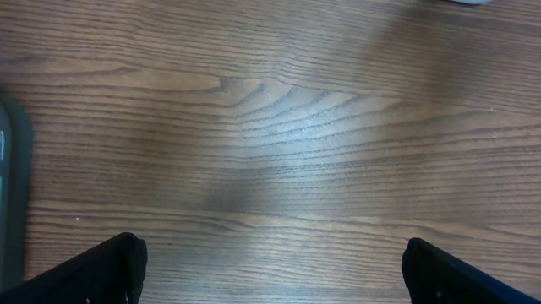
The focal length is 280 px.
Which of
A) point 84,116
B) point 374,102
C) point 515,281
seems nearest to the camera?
point 84,116

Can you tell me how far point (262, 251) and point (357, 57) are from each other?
0.208 metres

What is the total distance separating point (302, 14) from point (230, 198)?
18.5cm

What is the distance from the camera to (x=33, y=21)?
0.756 feet

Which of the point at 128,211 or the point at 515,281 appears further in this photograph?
the point at 515,281

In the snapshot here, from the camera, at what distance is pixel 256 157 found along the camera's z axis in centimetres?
25.7

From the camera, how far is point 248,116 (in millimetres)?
255

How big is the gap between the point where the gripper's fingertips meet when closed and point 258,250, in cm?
17.7

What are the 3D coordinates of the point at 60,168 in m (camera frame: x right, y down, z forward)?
(-0.184, 0.014, 0.238)

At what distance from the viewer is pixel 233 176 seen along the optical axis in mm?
256

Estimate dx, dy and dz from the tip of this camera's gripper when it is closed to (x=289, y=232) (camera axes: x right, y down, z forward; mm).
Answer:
(19, 44, 169)

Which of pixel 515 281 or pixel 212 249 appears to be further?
pixel 515 281

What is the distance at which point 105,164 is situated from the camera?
0.793ft

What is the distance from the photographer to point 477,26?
0.278 meters

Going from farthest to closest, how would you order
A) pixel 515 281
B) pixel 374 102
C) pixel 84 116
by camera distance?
pixel 515 281 → pixel 374 102 → pixel 84 116

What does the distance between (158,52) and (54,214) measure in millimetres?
170

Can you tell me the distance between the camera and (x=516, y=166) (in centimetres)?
29.0

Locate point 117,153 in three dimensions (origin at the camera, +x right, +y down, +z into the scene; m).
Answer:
(-0.136, 0.001, 0.243)

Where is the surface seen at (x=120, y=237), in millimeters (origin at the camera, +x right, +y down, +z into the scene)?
(-48, 28, 88)

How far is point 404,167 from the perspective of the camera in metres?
0.275

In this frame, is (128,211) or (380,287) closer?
(128,211)

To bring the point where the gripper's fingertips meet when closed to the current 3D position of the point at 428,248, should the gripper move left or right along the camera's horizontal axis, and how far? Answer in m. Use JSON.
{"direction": "right", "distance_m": 0.049}

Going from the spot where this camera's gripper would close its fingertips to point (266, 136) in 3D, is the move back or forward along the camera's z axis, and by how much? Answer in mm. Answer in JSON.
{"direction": "forward", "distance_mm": 162}

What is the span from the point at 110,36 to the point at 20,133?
107 mm

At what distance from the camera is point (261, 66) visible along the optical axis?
254 mm

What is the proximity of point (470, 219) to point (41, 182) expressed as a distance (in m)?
0.415

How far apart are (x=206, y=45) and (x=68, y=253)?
0.223m
